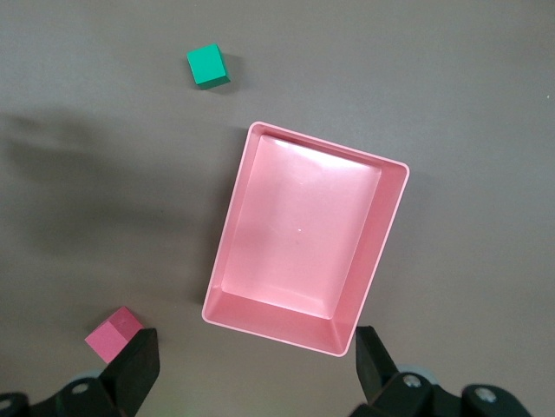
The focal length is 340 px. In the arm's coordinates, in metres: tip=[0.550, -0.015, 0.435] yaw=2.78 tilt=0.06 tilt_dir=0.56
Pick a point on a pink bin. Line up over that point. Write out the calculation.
Pink bin: pixel (391, 213)
Spot straight below the gripper: (279, 203)
Error right in the image ~ 0.169 m
Error up in the image ~ -0.003 m
Image right, in the arm's axes = (cos(yaw), sin(yaw)) = (cos(2.78), sin(2.78)) = (-0.935, 0.354)
Image up, in the arm's axes = (-sin(yaw), cos(yaw)) = (-0.354, -0.935)
Move = error right * image right + error up * image up = 0.169 * (-0.935, 0.354) + (-0.003) * (-0.354, -0.935) = (-0.157, 0.063) m
New position = tip + move = (0.550, -0.015) + (-0.157, 0.063) = (0.393, 0.048) m
Length of the move = sqrt((-0.157)**2 + 0.063**2) = 0.169 m
Lined up before the move (within 0.02 m)? 0.169 >= 0.02, so no
